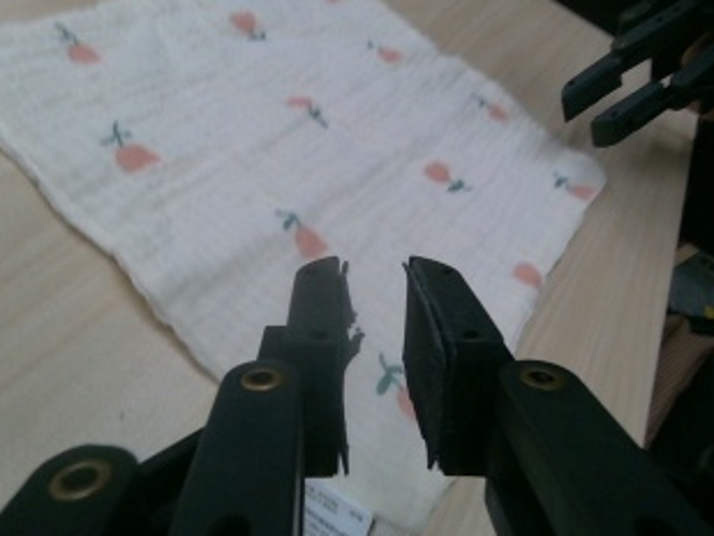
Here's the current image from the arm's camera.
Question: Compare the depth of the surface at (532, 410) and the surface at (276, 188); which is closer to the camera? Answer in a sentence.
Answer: Looking at the surface at (532, 410) and the surface at (276, 188), the camera sits closer to the surface at (532, 410).

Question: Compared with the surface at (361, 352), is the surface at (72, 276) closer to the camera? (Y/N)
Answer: Y

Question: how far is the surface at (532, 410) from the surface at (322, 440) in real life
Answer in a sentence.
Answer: The estimated distance from the surface at (532, 410) to the surface at (322, 440) is 0.031 m.

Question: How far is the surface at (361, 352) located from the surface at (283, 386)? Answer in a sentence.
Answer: The distance separating the surface at (361, 352) and the surface at (283, 386) is roughly 0.130 m.

